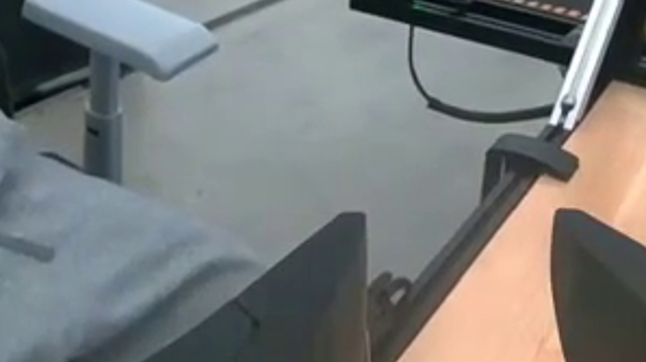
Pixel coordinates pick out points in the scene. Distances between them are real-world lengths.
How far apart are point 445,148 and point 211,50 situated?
46.47 inches

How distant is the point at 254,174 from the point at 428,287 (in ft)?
4.945

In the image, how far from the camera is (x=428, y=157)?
75.43 inches

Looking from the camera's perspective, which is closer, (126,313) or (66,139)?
(126,313)

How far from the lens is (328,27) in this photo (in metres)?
2.635

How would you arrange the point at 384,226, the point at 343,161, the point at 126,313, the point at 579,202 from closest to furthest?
the point at 579,202 < the point at 126,313 < the point at 384,226 < the point at 343,161

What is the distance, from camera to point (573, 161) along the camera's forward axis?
474 mm

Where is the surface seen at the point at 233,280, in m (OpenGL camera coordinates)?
(-0.086, -0.096, -0.721)

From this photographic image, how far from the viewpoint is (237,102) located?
218.3cm

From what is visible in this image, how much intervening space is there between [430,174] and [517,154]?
4.511ft

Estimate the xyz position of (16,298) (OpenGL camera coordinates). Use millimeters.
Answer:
(-249, -94, -619)

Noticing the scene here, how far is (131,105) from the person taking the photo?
85.98 inches

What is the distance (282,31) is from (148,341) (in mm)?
2083

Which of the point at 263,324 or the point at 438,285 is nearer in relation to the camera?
the point at 263,324

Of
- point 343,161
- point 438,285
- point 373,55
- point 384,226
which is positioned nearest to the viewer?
point 438,285

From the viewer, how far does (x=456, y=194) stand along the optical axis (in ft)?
5.815

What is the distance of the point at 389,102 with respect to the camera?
2.159m

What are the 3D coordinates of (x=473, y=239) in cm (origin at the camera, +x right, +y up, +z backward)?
(9.1, -3.5, -42.1)

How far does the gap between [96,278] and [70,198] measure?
0.124 meters

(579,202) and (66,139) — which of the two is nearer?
(579,202)

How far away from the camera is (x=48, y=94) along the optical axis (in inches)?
90.33

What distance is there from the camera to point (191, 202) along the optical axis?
5.869ft

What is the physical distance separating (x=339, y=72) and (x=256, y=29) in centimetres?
48.2
